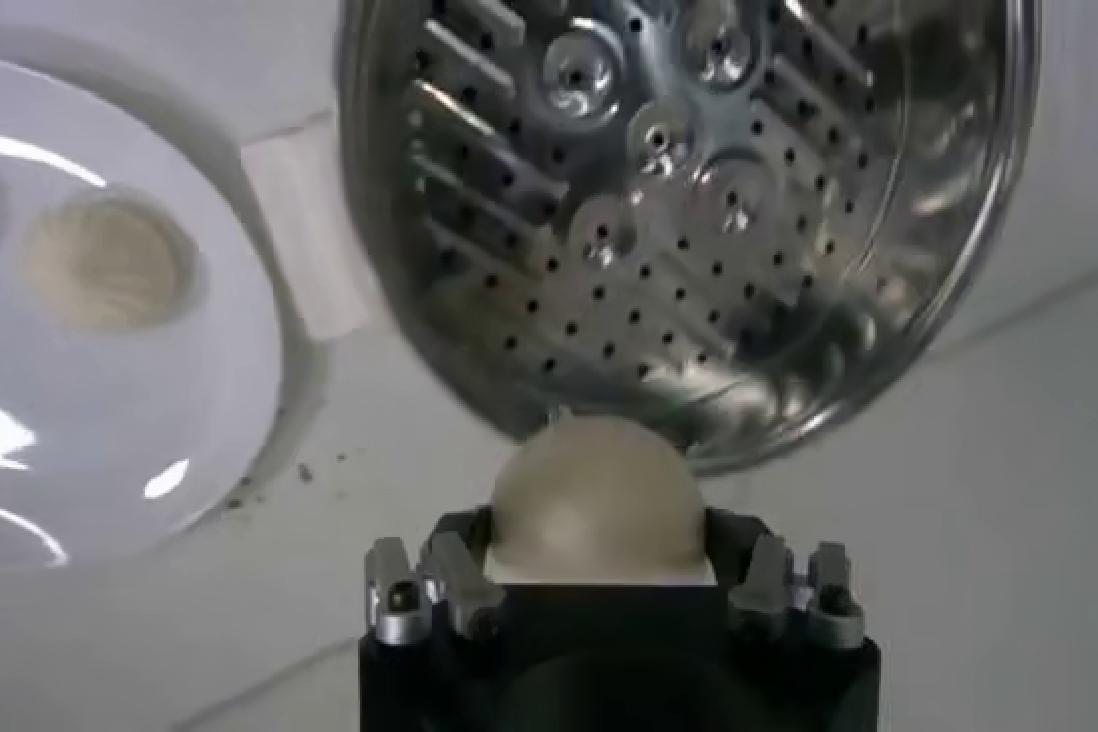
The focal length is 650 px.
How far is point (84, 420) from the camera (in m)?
0.439
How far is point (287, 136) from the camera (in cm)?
40.8
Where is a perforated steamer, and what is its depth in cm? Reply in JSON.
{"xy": [719, 182], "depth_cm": 32.6}
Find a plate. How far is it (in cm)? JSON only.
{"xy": [42, 426], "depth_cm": 43.5}
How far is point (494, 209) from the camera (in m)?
0.312
